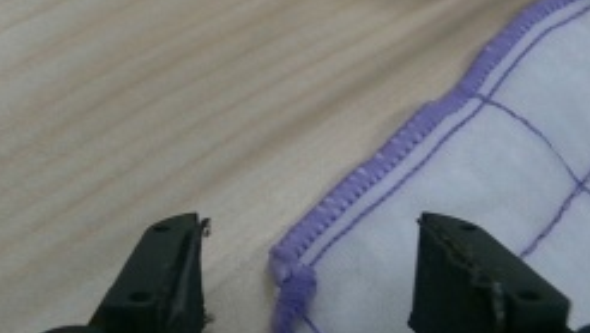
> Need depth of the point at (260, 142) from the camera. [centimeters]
Around 14.0 centimeters.
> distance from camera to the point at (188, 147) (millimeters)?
Around 135 millimeters.
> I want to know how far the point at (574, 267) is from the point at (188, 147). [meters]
Around 0.104 meters.
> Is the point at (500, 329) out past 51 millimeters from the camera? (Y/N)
Y.
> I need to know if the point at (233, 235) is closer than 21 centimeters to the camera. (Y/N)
Y.
